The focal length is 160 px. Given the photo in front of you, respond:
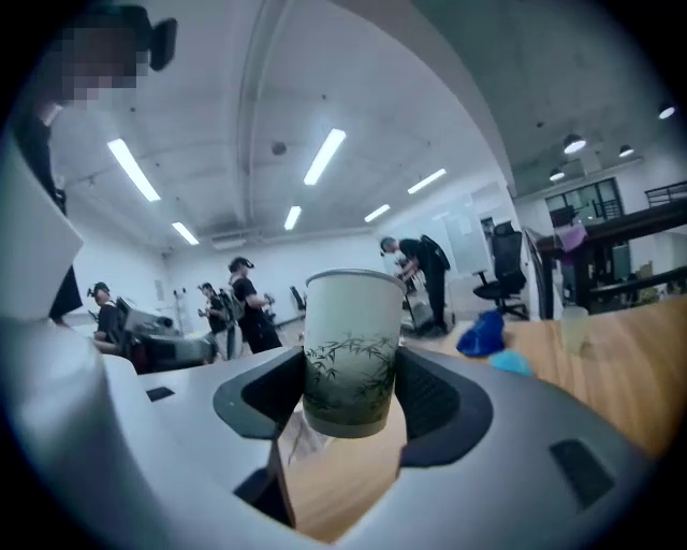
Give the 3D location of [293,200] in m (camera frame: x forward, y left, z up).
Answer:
(4.371, 1.586, 1.998)

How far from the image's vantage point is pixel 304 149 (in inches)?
106.38

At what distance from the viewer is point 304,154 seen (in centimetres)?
282.3

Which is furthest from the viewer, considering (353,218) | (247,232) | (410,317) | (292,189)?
(353,218)

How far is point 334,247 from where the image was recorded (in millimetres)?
6205

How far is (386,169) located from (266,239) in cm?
418.3

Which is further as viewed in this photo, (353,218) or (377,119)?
(353,218)

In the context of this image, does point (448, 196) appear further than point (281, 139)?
Yes

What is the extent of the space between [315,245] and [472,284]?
202.24 inches

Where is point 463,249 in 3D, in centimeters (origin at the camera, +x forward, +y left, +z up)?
(431.1, -354.8, 57.7)

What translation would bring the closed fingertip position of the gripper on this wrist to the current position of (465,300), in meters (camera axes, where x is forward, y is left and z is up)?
(2.579, -2.287, -0.563)

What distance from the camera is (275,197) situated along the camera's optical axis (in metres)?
3.90

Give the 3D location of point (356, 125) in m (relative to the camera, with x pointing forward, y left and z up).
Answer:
(2.423, -0.171, 2.690)

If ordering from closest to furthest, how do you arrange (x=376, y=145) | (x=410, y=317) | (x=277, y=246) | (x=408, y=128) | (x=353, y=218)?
(x=410, y=317) < (x=408, y=128) < (x=376, y=145) < (x=277, y=246) < (x=353, y=218)

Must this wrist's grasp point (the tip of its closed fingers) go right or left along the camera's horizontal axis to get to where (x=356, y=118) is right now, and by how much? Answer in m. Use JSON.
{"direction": "right", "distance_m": 0.171}

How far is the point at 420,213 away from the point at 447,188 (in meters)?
1.26

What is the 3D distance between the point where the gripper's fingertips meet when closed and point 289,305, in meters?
5.51

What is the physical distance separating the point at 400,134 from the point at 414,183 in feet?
8.49

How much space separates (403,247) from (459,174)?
13.371ft

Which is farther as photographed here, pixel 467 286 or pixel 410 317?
pixel 467 286

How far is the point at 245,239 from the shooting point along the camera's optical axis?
4.29m

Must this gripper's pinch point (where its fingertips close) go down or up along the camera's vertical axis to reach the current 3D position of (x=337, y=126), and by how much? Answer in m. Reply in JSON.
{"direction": "up", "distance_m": 2.628}

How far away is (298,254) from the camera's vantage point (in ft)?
18.14

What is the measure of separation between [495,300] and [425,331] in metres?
1.03

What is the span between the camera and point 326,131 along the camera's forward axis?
7.934 ft

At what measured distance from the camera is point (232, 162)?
2.16 metres

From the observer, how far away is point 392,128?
263.0 cm
